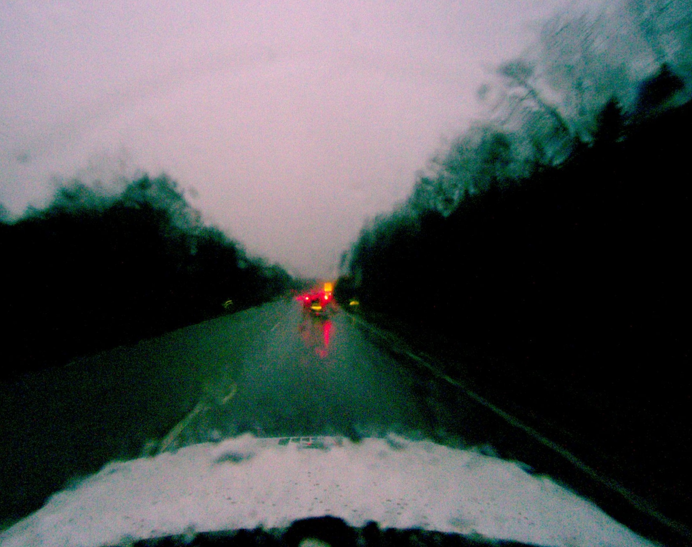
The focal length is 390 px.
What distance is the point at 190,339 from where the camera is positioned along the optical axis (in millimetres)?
11975

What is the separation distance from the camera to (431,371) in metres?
7.52

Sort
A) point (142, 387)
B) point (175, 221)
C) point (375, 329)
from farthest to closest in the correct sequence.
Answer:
point (175, 221), point (375, 329), point (142, 387)

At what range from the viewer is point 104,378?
659cm

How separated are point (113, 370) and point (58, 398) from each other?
1.95 m

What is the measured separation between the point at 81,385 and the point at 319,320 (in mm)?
17205

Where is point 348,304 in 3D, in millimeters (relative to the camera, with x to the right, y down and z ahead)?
(117, 2300, 29123)

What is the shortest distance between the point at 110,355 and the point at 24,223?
34.8ft

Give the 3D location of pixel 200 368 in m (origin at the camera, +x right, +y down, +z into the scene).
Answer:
(-2.85, 1.85, 7.38)

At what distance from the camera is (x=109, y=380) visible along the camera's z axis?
6.35 metres

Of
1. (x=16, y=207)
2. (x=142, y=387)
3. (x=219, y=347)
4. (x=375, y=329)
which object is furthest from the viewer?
(x=16, y=207)

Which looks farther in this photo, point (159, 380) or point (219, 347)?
point (219, 347)

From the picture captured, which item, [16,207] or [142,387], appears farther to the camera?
[16,207]

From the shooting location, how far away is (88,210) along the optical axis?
18.2 m

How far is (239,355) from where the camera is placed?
30.0 feet

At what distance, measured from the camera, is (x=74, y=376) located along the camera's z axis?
6.67m

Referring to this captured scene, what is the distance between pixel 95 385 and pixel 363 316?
673 inches

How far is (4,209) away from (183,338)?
8.75 m

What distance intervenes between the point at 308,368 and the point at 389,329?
8.05 m

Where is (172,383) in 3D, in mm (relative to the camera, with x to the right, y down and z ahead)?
(-2827, 1786, 6087)

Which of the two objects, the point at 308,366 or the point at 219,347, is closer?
the point at 308,366

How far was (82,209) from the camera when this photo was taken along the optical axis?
1864cm

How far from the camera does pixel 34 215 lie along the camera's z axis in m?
16.2
